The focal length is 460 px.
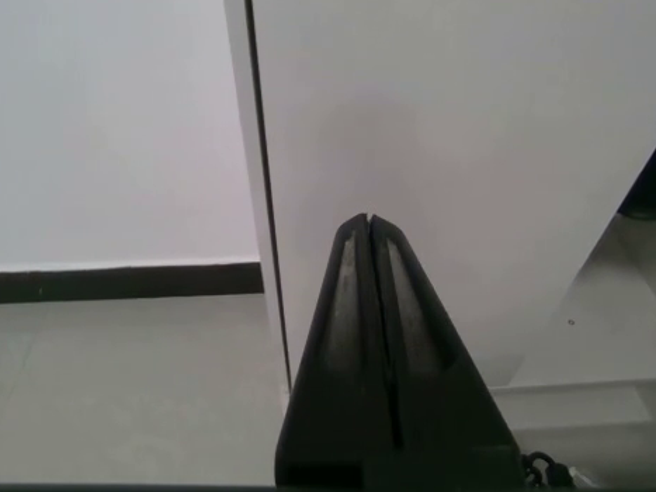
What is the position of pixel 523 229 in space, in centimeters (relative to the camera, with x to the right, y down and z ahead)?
(14.5, -1.2, 34.1)

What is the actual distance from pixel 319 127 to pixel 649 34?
18.1 cm

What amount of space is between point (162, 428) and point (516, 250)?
56.7cm

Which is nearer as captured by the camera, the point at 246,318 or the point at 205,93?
the point at 205,93

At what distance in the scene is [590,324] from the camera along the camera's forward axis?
0.629 meters

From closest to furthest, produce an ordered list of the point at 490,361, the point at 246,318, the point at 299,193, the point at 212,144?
the point at 299,193 → the point at 490,361 → the point at 212,144 → the point at 246,318

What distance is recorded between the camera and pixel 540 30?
0.233 metres

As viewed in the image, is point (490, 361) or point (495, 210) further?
point (490, 361)

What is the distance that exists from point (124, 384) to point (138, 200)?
11.38 inches

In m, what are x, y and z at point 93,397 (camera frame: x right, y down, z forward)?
(-0.360, 0.232, 0.703)

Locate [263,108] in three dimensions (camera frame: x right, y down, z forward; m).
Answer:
(-0.035, -0.073, 0.246)

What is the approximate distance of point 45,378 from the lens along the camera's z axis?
0.721m

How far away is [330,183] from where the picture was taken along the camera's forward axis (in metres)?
0.289

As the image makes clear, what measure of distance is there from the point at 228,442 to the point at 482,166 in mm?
553

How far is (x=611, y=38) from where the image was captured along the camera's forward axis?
0.240 metres

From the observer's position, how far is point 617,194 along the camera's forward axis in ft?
1.067

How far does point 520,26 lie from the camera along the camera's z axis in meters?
0.230

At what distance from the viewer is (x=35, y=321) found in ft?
2.586

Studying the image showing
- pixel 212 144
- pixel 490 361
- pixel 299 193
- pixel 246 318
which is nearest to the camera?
pixel 299 193

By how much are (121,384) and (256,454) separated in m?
0.244

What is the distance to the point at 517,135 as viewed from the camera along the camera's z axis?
0.279 m

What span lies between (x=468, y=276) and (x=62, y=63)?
50.4 cm
